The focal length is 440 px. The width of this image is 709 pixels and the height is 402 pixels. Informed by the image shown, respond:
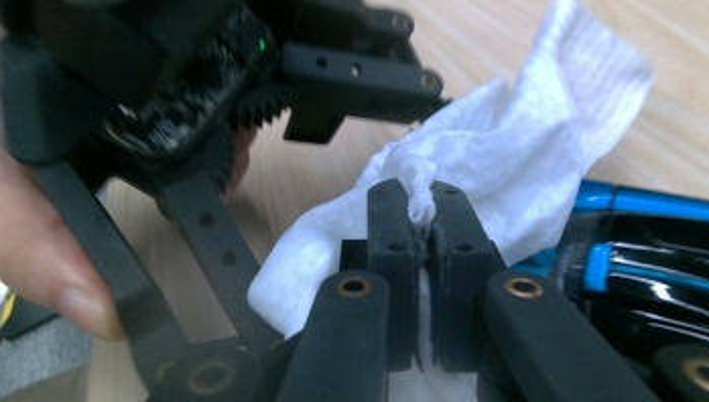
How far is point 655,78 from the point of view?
0.520 feet

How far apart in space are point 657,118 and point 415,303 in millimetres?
129

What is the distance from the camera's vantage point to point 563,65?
0.10m

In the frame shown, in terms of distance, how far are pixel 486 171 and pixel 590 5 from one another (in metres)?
0.15

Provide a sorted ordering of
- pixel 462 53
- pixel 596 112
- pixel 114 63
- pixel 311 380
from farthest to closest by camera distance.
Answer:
pixel 462 53
pixel 596 112
pixel 114 63
pixel 311 380

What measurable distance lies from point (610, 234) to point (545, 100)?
3.3 cm

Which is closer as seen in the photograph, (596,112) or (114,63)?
(114,63)

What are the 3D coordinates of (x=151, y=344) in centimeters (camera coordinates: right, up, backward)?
(-4.1, -2.9, -9.2)

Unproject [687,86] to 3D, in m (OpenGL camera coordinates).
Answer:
(0.120, 0.041, -0.151)

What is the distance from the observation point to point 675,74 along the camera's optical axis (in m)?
0.16

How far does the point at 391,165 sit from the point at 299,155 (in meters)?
0.11

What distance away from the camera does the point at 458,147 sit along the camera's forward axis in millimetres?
99

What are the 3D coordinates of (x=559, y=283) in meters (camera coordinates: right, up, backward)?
(0.042, -0.017, -0.088)

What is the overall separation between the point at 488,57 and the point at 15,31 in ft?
0.56

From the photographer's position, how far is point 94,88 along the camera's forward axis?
0.10 metres

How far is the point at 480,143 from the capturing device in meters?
0.10

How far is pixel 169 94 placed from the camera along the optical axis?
0.335 ft

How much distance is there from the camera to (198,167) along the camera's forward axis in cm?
10.8

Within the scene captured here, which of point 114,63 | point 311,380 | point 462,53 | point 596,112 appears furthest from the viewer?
point 462,53

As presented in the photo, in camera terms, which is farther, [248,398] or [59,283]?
[59,283]

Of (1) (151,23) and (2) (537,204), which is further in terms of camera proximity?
(2) (537,204)

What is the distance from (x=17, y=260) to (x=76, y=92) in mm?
38

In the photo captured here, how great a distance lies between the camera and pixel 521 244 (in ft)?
0.31
